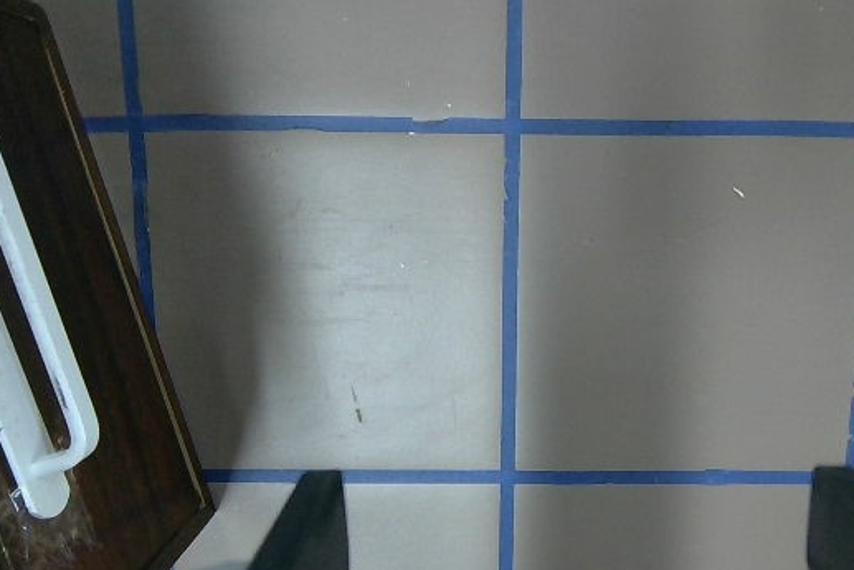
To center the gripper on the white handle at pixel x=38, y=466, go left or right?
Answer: Left.
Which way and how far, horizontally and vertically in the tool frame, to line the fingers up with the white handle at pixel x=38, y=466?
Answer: Left 0.232 m and down 0.074 m.
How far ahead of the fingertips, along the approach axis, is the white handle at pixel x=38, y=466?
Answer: 0.171 m.
